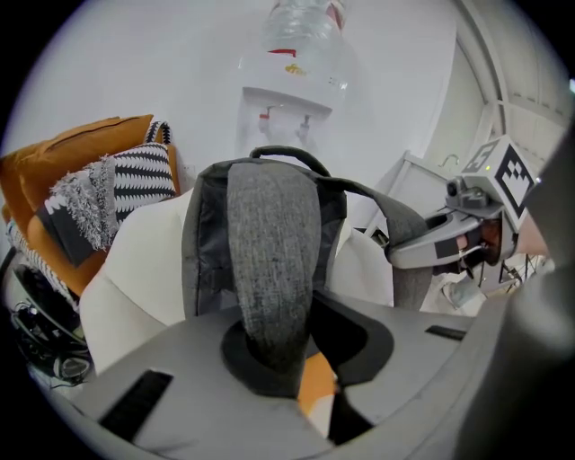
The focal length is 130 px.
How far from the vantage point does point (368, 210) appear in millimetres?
1002

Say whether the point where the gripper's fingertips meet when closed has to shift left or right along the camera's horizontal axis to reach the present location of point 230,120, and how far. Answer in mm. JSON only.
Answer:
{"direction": "left", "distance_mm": 295}

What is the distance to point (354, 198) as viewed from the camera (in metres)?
0.892

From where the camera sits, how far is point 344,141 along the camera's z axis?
2.069 ft

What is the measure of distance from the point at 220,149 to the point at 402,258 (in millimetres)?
753

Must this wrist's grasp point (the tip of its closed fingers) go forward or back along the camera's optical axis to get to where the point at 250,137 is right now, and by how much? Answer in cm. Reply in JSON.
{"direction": "forward", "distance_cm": 21.1}

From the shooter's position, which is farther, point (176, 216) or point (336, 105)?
point (336, 105)

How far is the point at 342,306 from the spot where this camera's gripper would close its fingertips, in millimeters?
39

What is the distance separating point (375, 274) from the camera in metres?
0.337

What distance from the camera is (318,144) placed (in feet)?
1.203

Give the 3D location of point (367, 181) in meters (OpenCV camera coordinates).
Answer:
(0.489, -0.297, 0.823)

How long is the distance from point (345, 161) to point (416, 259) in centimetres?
74.0

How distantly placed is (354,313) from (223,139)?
2.437 feet

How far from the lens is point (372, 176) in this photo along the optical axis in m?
0.801

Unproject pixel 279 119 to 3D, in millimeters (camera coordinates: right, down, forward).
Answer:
(-40, -283, 301)

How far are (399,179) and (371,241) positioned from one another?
747 millimetres

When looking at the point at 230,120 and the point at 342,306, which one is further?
the point at 230,120

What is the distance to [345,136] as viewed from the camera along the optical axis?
2.006ft

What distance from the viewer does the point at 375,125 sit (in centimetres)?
58.5

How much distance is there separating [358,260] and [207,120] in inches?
32.04

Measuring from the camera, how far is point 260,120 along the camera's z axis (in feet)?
0.918

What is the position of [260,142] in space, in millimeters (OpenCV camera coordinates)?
(-96, -237, 340)

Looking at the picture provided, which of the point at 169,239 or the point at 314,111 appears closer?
the point at 169,239

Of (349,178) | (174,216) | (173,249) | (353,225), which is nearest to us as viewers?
(173,249)

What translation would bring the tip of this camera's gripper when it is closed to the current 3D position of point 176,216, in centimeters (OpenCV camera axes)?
(-27.7, -7.6, 14.0)

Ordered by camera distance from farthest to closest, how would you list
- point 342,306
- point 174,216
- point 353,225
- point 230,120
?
1. point 353,225
2. point 230,120
3. point 174,216
4. point 342,306

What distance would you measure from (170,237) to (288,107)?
1.367 feet
